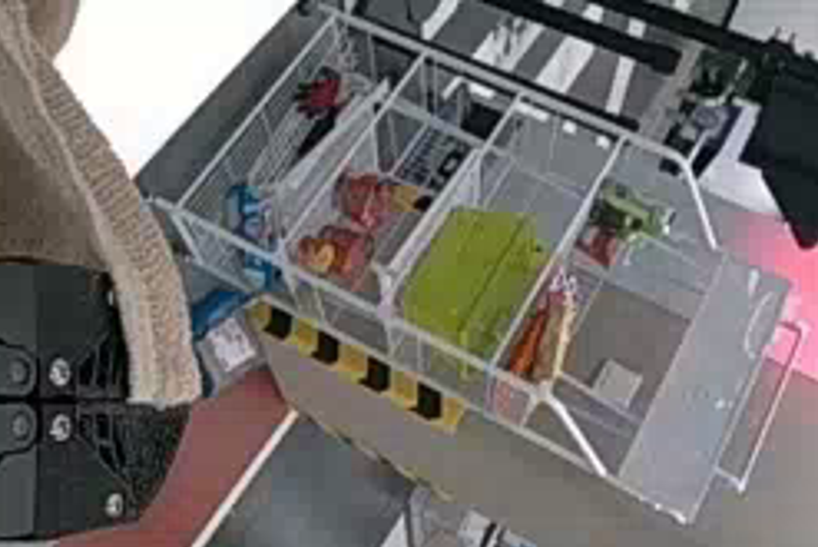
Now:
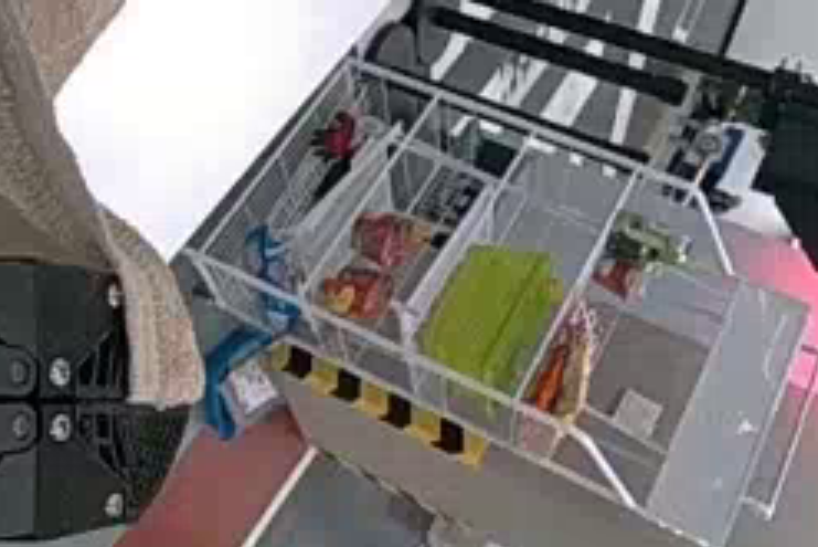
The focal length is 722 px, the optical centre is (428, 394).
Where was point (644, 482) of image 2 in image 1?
[618, 452]
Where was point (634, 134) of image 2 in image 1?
[630, 104]
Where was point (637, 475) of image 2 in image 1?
[612, 446]
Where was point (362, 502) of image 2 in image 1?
[343, 466]
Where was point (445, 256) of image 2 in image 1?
[428, 219]
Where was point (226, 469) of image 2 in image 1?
[205, 429]
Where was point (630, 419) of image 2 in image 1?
[609, 390]
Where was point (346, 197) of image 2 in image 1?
[329, 154]
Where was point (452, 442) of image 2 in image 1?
[429, 407]
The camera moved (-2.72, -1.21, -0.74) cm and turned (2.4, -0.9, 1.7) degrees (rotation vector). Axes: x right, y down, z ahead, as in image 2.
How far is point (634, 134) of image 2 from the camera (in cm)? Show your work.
Same point in image 1: (630, 104)
Lens distortion: small
Corrected for the turn = (630, 104) rotated by (-2.4, 0.9, -1.7) degrees = (631, 131)
Disparity in x = 631 - 634 = -3 px, too small to triangulate
Depth ~ 754.2 cm
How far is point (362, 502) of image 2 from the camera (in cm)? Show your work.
Same point in image 1: (343, 466)
Lens distortion: small
Corrected for the turn = (343, 466) rotated by (-2.4, 0.9, -1.7) degrees = (357, 499)
Disparity in x = 357 - 362 = -5 px, too small to triangulate
Depth ~ 434.7 cm
